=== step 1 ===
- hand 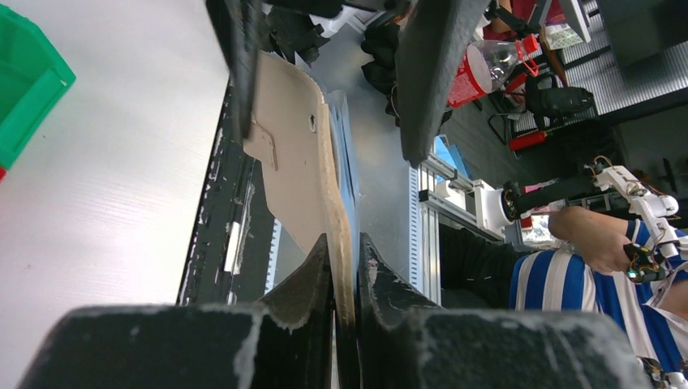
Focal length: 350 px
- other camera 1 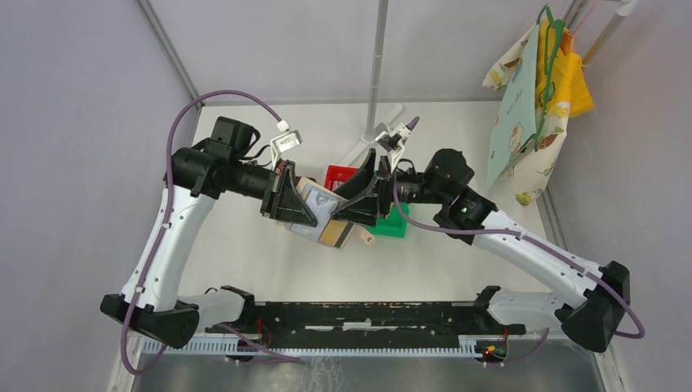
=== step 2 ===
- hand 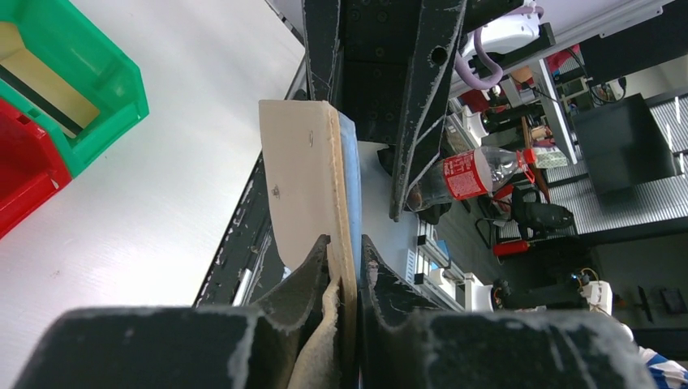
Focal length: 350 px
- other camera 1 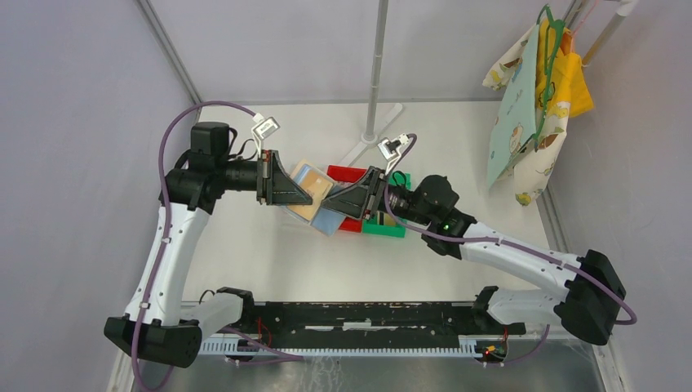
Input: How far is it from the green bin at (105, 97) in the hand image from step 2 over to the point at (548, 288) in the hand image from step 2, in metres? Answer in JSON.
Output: {"result_m": 1.063}
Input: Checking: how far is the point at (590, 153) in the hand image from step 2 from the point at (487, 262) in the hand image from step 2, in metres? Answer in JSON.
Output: {"result_m": 1.712}
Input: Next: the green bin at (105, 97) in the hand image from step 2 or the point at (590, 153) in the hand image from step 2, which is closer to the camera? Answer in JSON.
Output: {"result": "green bin at (105, 97) in the hand image from step 2"}
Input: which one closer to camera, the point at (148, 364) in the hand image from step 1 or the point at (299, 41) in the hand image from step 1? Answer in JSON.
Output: {"result": "point at (148, 364) in the hand image from step 1"}
